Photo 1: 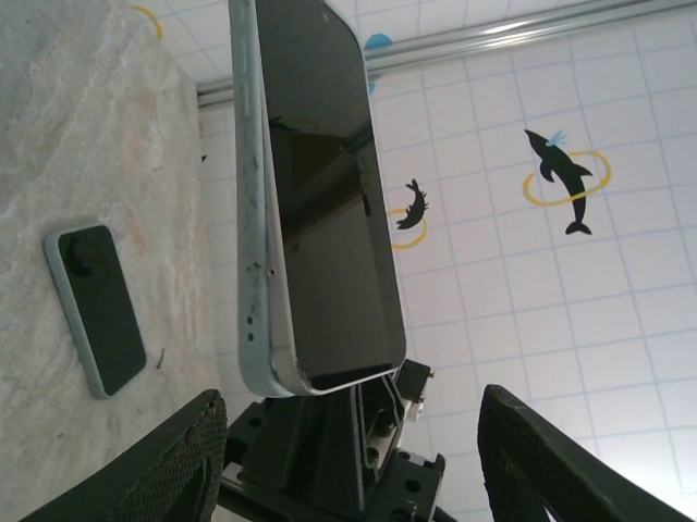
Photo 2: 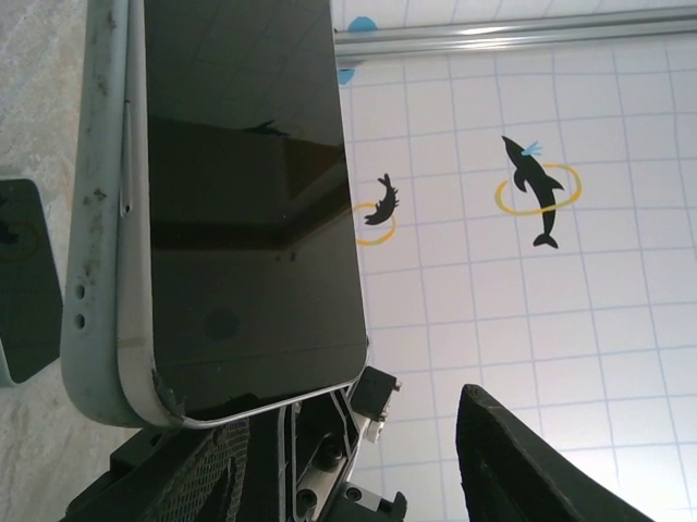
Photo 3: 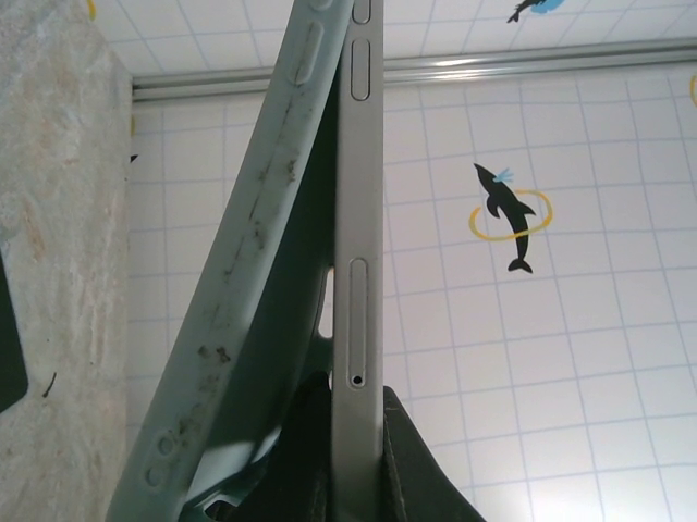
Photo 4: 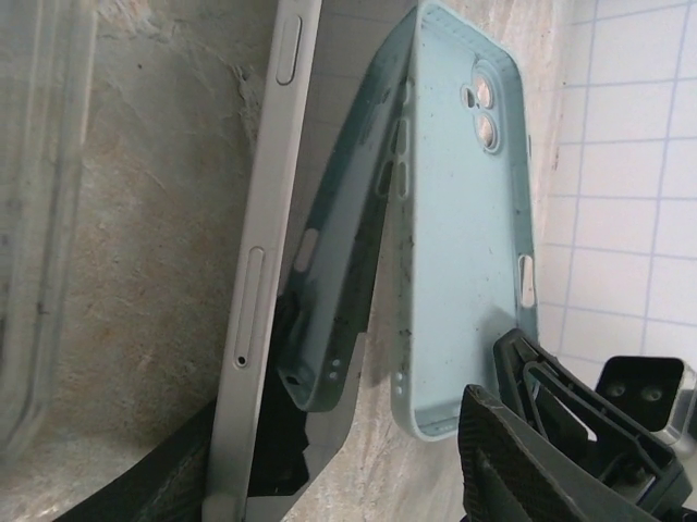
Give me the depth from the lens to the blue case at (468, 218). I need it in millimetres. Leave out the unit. 163
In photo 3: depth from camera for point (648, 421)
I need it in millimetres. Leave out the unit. 614
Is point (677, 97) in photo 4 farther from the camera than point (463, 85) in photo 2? No
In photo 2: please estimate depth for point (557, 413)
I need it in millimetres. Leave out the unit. 610
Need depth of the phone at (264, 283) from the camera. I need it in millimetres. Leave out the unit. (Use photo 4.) 71
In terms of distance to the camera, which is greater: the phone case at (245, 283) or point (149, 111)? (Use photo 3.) point (149, 111)
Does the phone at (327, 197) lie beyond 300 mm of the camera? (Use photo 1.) No
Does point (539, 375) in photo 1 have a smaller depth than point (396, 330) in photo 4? No
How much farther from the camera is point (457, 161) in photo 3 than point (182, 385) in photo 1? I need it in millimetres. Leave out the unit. 180
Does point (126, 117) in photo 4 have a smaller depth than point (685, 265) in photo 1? Yes
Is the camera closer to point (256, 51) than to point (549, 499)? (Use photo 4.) No
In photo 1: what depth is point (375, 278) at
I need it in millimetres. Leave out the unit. 166
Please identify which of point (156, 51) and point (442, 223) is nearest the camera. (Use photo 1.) point (156, 51)
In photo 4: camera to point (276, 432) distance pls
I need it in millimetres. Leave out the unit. 91
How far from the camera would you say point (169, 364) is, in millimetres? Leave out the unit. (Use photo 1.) 484
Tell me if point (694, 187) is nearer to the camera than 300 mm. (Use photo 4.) No
